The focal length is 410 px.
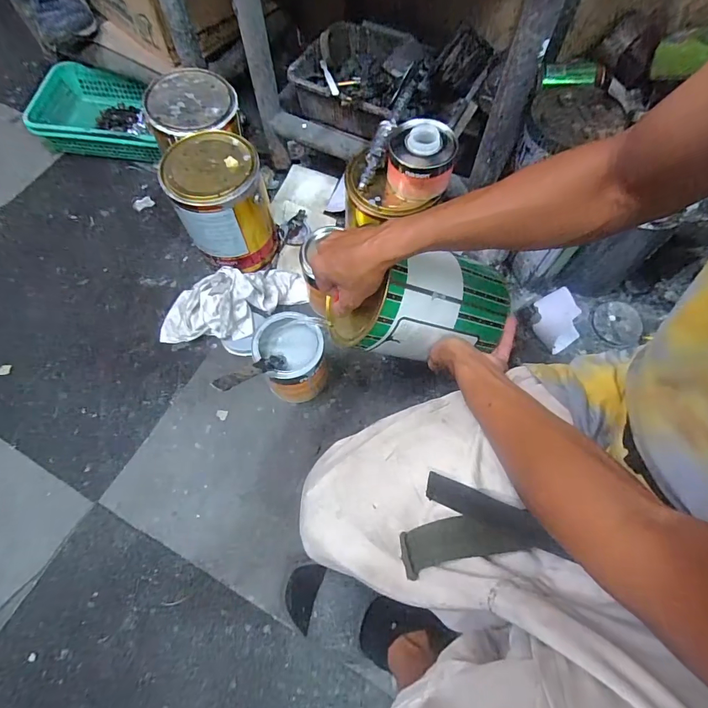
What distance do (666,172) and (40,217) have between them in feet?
3.40

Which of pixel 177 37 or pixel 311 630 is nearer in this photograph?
pixel 311 630

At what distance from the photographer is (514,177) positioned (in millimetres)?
388

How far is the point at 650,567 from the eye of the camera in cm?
20.8

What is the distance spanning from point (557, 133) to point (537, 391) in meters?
0.51

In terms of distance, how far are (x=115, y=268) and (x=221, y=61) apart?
481 mm

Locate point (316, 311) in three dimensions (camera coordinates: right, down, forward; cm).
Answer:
(-7.0, -7.9, 76.7)

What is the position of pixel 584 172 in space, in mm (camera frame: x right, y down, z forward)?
(202, -160, 359)

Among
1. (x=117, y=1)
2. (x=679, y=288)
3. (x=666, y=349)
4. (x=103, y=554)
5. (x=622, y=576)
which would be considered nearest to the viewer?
(x=622, y=576)

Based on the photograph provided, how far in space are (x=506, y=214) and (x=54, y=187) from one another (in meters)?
0.94

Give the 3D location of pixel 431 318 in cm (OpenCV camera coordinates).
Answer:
(9.5, -4.4, 50.6)

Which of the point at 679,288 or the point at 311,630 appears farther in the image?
the point at 679,288

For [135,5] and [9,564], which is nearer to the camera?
[9,564]

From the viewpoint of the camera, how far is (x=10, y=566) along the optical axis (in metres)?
0.60

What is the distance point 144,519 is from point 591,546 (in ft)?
2.04

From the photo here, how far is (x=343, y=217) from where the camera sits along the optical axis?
2.823 feet

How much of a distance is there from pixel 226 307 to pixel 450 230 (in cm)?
44.7

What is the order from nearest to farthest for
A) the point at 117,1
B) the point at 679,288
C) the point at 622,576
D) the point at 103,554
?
the point at 622,576, the point at 103,554, the point at 679,288, the point at 117,1

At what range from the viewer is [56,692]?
543 millimetres

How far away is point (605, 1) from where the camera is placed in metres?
0.74

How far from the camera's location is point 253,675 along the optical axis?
55.7cm

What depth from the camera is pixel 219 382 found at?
472mm

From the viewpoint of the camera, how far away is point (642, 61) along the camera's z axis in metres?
0.72
